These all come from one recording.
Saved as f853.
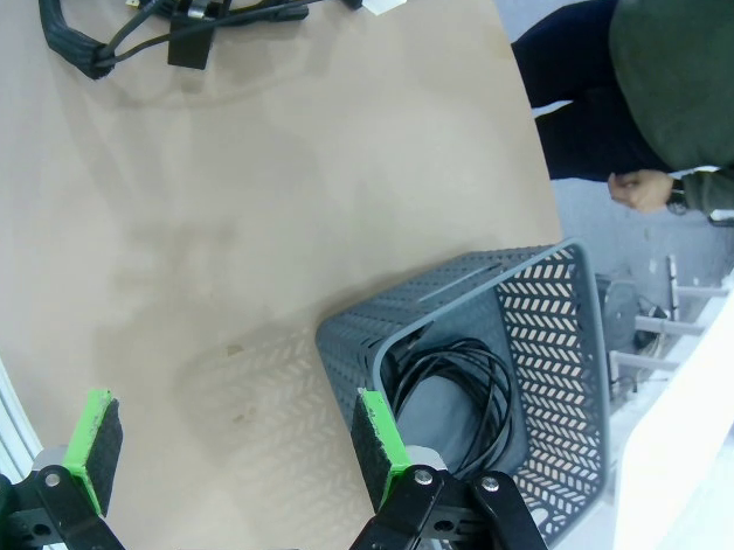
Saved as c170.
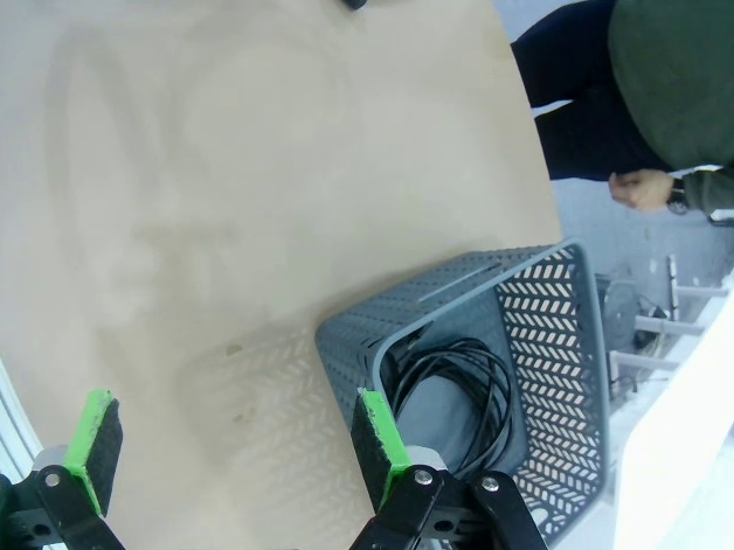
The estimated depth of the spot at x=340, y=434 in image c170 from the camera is 338 millimetres.
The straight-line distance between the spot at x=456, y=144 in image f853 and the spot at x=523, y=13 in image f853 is 1360 millimetres.
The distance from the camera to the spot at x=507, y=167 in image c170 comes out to 345 millimetres.
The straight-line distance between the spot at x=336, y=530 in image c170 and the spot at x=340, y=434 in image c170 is 96 millimetres.
